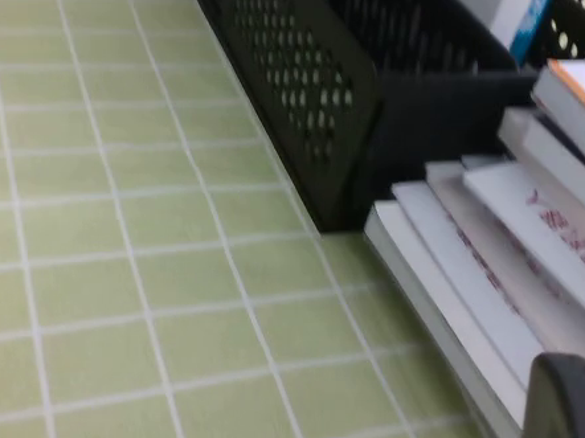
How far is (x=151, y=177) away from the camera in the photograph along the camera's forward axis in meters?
0.450

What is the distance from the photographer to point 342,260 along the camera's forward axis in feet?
1.424

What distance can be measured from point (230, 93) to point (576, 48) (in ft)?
0.717

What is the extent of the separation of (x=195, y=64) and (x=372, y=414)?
0.935 ft

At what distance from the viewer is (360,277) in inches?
16.81

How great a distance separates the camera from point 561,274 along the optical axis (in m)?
0.352

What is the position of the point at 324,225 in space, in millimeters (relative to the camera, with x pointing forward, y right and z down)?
(443, 18, 4)

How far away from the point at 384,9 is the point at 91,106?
0.652 ft

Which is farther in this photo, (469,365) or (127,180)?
(127,180)

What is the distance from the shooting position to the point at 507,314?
0.363 meters

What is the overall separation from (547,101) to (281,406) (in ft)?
0.623

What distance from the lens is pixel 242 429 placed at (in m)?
0.344

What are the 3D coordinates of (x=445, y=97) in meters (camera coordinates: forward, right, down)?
(0.392, 0.074, -0.059)

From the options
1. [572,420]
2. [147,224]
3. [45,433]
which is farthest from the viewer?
[147,224]

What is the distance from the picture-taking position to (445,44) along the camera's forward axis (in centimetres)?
46.7

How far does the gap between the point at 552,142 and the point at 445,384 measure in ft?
0.410

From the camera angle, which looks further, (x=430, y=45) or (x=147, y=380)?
(x=430, y=45)

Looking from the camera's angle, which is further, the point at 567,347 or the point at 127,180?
the point at 127,180

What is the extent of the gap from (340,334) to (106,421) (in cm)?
12.1

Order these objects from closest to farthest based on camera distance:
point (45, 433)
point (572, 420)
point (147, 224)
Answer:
point (572, 420)
point (45, 433)
point (147, 224)

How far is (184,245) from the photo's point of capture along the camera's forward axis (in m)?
0.416

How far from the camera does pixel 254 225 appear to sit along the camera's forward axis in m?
0.439

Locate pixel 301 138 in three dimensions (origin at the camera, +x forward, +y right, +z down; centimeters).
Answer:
(46.2, 0.5, -4.7)
